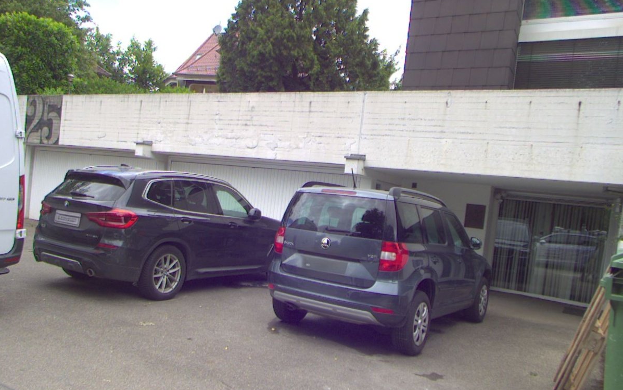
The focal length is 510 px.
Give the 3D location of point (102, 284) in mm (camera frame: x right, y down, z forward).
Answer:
(-2965, 1218, 7065)

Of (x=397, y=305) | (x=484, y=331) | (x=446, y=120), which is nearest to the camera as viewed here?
(x=397, y=305)

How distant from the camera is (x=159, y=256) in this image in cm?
638

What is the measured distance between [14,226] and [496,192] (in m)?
8.96

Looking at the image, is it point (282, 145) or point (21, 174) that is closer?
point (21, 174)

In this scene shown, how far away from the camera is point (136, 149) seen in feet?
39.5

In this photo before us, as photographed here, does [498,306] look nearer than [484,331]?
No

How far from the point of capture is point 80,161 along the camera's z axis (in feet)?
46.0

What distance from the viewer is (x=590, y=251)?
1037 cm

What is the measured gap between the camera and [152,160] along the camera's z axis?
41.9ft

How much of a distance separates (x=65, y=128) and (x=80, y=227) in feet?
27.9

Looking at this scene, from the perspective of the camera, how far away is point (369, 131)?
9.39m

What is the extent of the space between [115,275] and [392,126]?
17.6 feet

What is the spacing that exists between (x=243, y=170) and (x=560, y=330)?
6.85 meters

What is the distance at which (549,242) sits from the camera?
420 inches

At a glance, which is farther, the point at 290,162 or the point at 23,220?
the point at 290,162

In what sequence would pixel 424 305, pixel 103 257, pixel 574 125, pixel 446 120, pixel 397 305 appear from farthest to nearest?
1. pixel 446 120
2. pixel 574 125
3. pixel 103 257
4. pixel 424 305
5. pixel 397 305

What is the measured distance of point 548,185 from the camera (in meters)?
8.87

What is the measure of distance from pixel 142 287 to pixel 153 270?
26 centimetres

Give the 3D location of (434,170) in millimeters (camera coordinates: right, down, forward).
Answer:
(2056, -384, 8837)

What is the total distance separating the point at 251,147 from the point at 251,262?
3209mm

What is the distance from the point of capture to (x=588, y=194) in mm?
9993

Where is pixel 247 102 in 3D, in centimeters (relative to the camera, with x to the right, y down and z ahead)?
(-135, -183, 1073)
